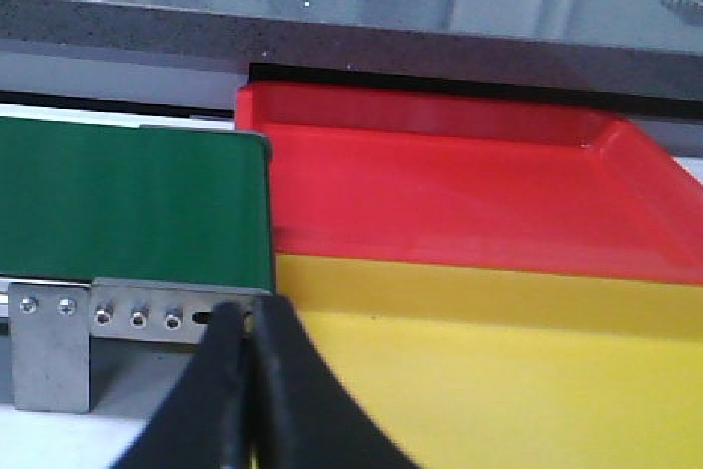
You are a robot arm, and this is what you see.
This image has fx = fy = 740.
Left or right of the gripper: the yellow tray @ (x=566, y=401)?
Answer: Right, that's it.
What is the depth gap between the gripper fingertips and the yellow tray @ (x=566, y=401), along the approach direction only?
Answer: Approx. 7.8 in.
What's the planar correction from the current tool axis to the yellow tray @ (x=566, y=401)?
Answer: Move the gripper 5.9 in to the right and 6.6 in down.
